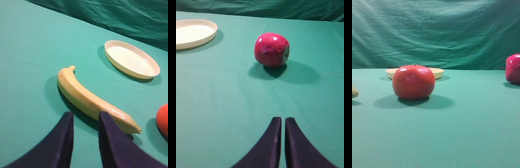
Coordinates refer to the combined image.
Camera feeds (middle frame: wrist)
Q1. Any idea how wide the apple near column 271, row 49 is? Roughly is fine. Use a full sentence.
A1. The span of the apple near column 271, row 49 from edge to edge is 3 inches.

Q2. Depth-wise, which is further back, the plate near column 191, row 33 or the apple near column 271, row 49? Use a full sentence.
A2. For the plate near column 191, row 33 versus the apple near column 271, row 49, the deeper object is the plate.

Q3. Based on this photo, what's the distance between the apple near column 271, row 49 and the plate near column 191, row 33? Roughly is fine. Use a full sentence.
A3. Measured point to point, the apple near column 271, row 49 and the plate near column 191, row 33 are 13 inches apart.

